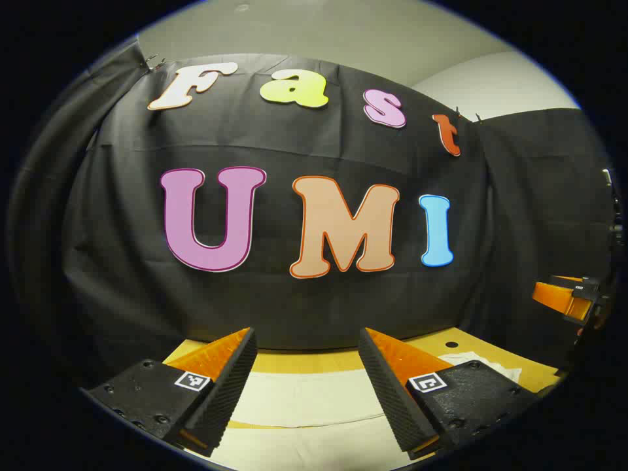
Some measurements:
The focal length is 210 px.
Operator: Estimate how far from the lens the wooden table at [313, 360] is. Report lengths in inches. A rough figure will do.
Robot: 23 in
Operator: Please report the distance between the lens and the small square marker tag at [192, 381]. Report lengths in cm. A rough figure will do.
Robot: 5 cm
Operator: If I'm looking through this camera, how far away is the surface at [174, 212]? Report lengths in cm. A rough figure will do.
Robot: 53 cm
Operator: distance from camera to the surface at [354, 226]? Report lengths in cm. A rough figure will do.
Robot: 62 cm
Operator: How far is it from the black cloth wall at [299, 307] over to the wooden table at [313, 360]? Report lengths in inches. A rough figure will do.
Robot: 9 in
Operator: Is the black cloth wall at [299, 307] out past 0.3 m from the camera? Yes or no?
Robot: Yes
